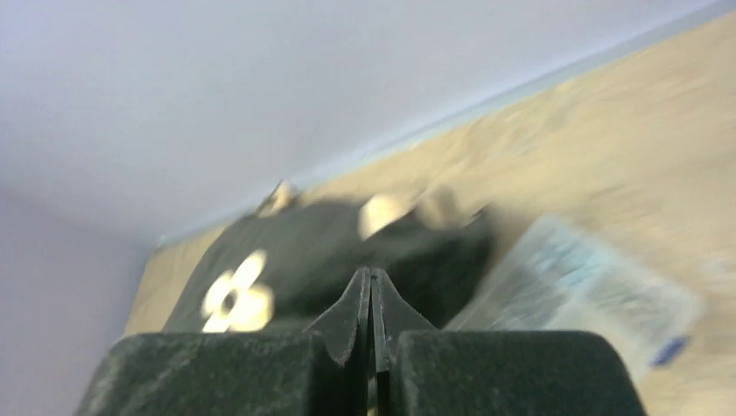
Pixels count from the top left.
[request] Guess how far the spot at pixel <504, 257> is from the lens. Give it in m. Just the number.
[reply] 0.392
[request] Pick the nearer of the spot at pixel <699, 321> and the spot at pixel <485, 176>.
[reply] spot at pixel <699, 321>
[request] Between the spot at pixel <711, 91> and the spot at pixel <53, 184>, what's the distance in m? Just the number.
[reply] 0.978
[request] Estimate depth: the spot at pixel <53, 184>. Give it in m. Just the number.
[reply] 0.708
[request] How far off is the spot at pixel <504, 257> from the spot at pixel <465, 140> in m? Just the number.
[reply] 0.179
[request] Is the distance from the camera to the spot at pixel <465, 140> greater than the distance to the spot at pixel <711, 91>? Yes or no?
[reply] yes
